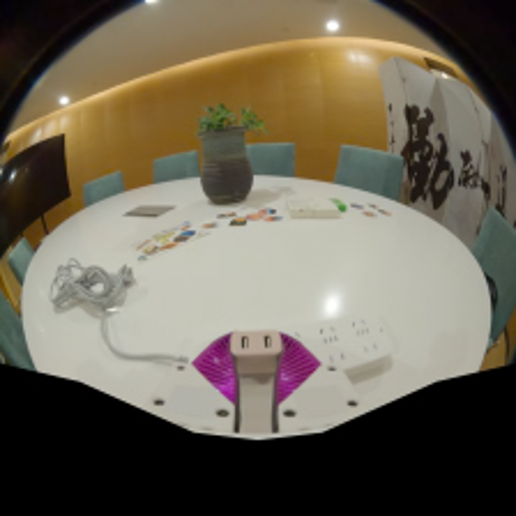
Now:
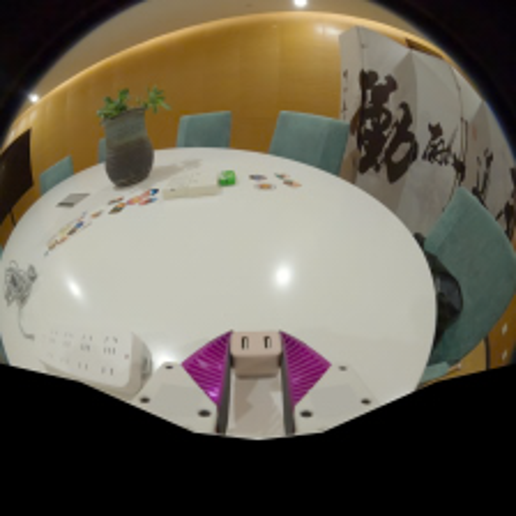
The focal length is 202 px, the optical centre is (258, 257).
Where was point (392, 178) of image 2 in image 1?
[436, 205]
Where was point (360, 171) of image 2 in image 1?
[412, 200]
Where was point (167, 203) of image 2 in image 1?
[294, 222]
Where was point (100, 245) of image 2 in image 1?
[244, 252]
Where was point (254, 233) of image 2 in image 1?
[389, 248]
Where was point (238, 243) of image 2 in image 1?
[384, 254]
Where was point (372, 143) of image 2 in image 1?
[419, 175]
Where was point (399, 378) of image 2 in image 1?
[485, 326]
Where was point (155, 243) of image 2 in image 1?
[317, 253]
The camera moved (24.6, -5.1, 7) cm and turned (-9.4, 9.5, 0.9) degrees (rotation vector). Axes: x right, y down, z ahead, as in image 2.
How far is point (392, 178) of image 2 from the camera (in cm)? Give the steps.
Same point in image 1: (436, 205)
Lens distortion: too large to triangulate
Depth ≈ 107.2 cm
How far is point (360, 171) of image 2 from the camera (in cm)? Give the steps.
Same point in image 1: (412, 200)
Lens distortion: too large to triangulate
Depth ≈ 108.7 cm
